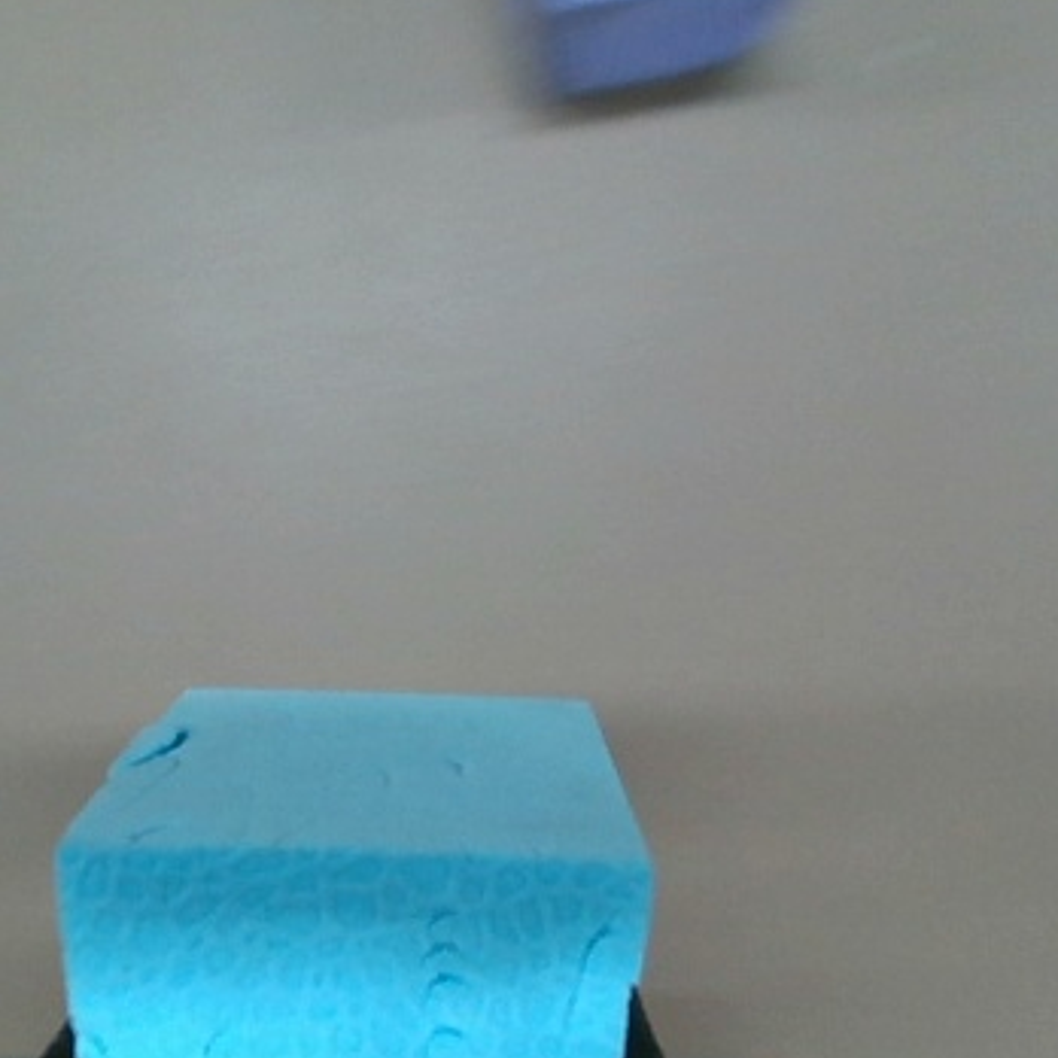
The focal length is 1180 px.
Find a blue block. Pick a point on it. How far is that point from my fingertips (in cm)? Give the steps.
Where the fingertips would meet: at (370, 1002), depth ≈ 16.4 cm
Blue block: at (357, 916), depth ≈ 12.8 cm
Ahead = object depth − fingertip depth = 12.8 − 16.4 = -3.6 cm
Right of the fingertips ≈ 0.1 cm
Down from the fingertips ≈ -2.3 cm
Total distance = √(ahead² + right² + down²) = √((-3.6)² + 0.1² + (-2.3)²) = 4.3 cm
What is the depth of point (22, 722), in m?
0.312
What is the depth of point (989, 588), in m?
0.327
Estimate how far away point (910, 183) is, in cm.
31.9
